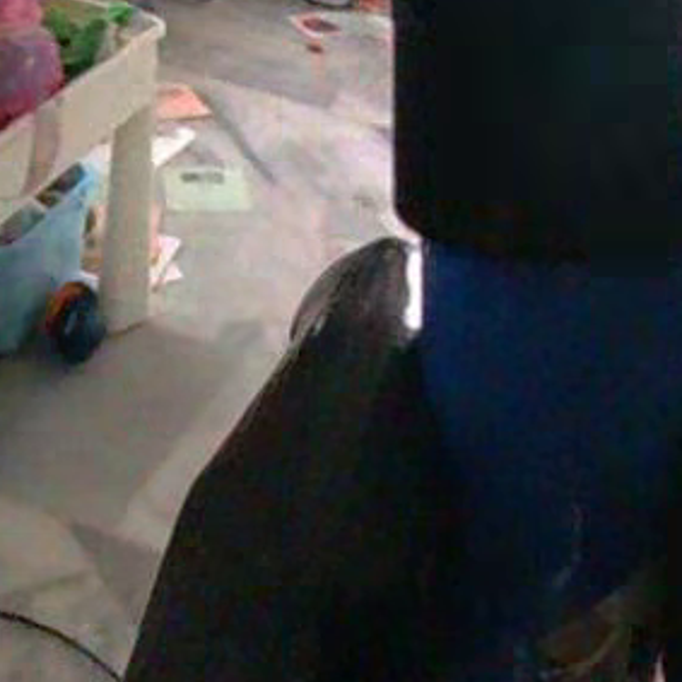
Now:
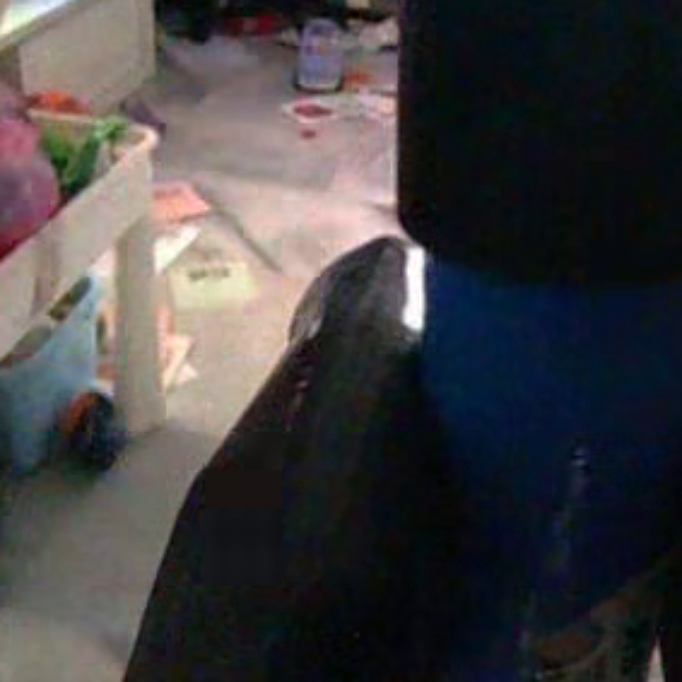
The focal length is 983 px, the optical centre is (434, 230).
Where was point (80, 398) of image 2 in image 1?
[65, 287]
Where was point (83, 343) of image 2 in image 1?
[71, 231]
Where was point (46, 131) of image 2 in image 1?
[50, 8]
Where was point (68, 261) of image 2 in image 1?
[65, 143]
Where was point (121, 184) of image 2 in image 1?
[124, 71]
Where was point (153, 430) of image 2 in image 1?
[135, 326]
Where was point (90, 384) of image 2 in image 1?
[76, 274]
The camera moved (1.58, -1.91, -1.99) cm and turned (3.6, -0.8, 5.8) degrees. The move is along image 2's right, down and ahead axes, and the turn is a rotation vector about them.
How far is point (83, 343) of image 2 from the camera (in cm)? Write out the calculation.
In image 1: (71, 231)
Lens distortion: small
Without the rotation = (71, 231) rotated by (-3.6, 0.8, -5.8) degrees = (90, 329)
Parallax in y = 329 - 343 = -14 px
Pixels from centre = 329 - 230 = 99 px
Depth = (focal length · move down - pixels from centre · move ahead) / parallax = (983 · (-1.91) - 99 · (-1.99)) / (-14) = (-1877.53 - (-197.01)) / (-14) = -1680.52 / (-14) = 120.0 cm
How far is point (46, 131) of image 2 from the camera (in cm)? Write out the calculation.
In image 1: (50, 8)
Lens distortion: small
Without the rotation = (50, 8) rotated by (-3.6, 0.8, -5.8) degrees = (53, 111)
Parallax in y = 111 - 131 = -20 px
Pixels from centre = 111 - 230 = -119 px
Depth = (focal length · move down - pixels from centre · move ahead) / parallax = (983 · (-1.91) - (-119) · (-1.99)) / (-20) = (-1877.53 - 236.81) / (-20) = -2114.34 / (-20) = 105.7 cm
